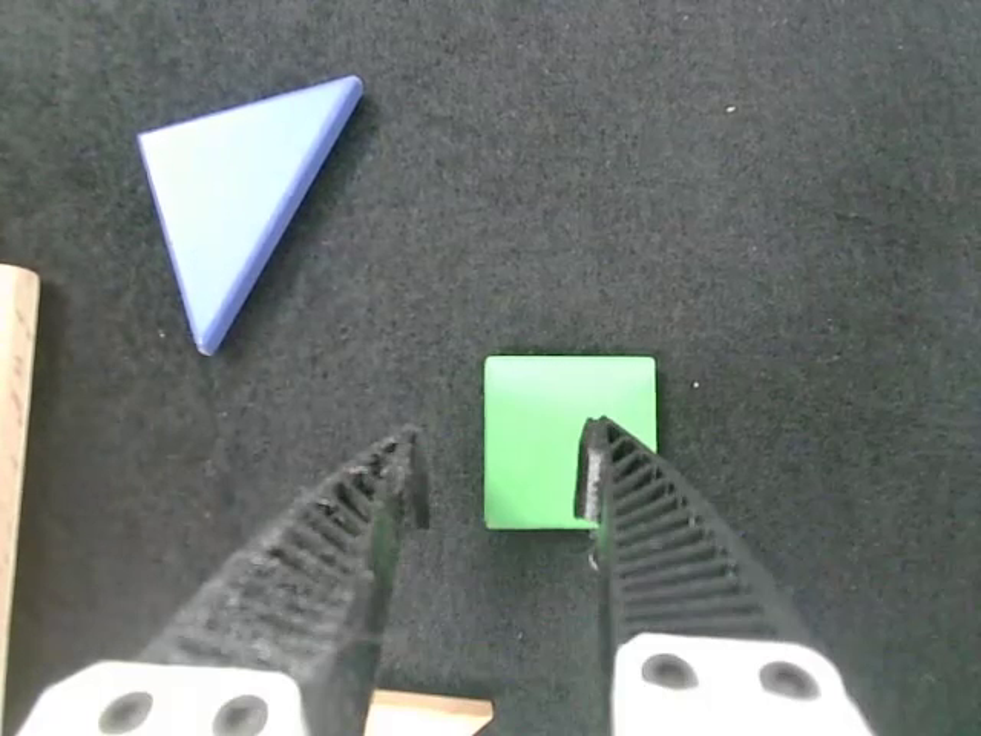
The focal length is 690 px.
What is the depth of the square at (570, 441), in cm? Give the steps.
Physical size ≈ 3.6 cm
Edges: (570, 356), (570, 529)
Size in the image = 529 − 356 = 173 px
Depth = focal length × physical size ÷ size in the image = 690 × 3.6 ÷ 173 = 14.4 cm
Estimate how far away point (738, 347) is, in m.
0.15
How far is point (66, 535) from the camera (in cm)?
14.8
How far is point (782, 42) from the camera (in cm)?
15.8
